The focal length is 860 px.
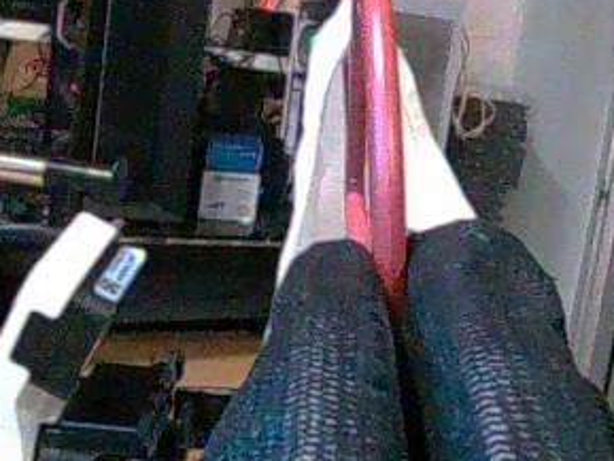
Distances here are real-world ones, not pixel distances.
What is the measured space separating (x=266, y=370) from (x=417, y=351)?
14 millimetres

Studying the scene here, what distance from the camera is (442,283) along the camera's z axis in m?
0.079

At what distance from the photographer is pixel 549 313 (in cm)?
7.5

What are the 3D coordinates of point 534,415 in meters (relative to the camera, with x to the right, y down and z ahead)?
(0.016, 0.013, 0.062)

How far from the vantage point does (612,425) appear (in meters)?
0.064

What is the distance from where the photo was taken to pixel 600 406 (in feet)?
0.215

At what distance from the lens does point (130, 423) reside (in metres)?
0.287

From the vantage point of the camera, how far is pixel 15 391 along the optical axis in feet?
0.902

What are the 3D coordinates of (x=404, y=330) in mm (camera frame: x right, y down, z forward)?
(9, 10, 82)

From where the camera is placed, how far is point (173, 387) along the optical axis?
1.048 ft

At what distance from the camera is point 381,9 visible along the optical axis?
98mm

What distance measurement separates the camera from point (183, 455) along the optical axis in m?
0.307

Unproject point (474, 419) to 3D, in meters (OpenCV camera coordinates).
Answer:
(0.012, 0.014, 0.063)
